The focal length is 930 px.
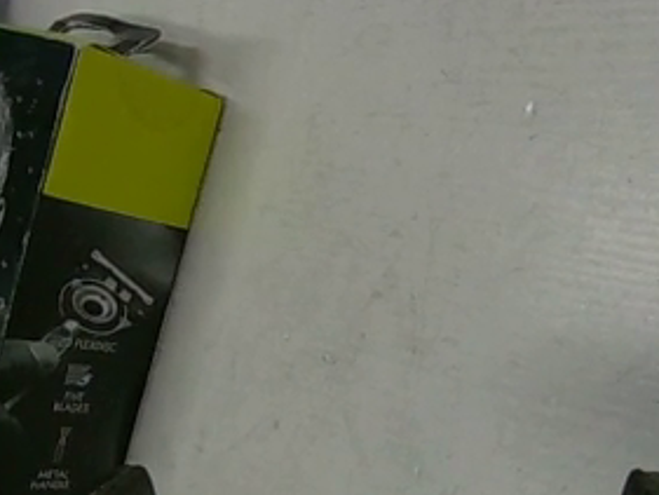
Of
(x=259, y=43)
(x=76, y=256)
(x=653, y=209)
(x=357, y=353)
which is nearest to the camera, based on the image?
(x=653, y=209)

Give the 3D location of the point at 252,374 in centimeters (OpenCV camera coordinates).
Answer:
(-2.3, 3.8, 27.8)

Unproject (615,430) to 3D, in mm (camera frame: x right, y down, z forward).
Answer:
(64, 41, 201)

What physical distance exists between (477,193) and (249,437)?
0.101 meters

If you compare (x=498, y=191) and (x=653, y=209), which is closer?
(x=653, y=209)

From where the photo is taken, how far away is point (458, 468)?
22.6cm

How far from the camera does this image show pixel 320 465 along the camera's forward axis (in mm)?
255

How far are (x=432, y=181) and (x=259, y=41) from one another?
3.39 inches

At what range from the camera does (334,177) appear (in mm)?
270

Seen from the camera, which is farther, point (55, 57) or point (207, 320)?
point (207, 320)

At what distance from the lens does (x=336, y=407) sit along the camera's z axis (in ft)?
0.836

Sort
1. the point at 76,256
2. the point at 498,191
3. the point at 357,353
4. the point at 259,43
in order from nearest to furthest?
the point at 498,191, the point at 357,353, the point at 76,256, the point at 259,43

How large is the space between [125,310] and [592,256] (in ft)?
0.492

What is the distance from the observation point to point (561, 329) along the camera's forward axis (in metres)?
0.215

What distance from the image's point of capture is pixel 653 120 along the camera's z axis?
0.209 metres

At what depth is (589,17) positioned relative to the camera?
225 mm

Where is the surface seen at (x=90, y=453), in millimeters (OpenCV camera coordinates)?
(-77, 67, 297)

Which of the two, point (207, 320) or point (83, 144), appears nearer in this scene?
point (83, 144)

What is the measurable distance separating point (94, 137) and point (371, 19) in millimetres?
86

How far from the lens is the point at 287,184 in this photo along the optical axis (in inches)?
11.09

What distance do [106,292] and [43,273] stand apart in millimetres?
22

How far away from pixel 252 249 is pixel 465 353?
85 millimetres

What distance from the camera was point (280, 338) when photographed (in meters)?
0.273
